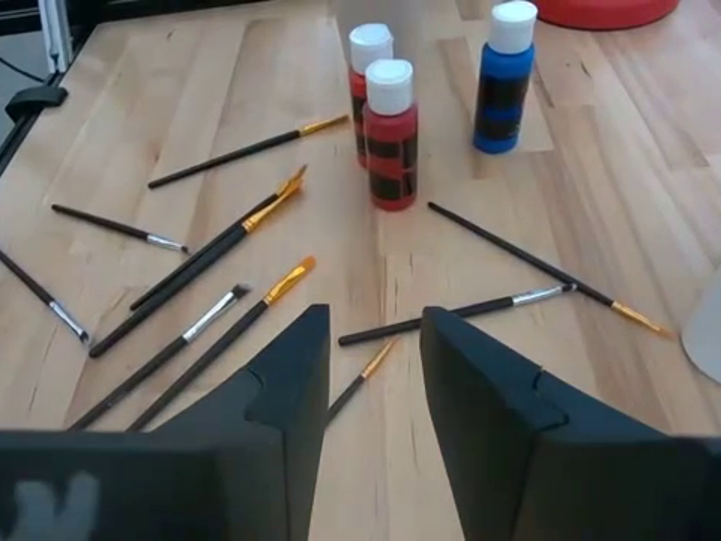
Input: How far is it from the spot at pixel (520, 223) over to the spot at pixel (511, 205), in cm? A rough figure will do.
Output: about 2 cm
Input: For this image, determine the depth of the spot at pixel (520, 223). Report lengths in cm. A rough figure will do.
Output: about 33 cm
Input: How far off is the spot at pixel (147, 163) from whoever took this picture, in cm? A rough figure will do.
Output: about 40 cm
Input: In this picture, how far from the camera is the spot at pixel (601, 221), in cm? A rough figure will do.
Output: about 32 cm
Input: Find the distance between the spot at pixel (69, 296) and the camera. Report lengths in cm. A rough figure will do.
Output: about 32 cm
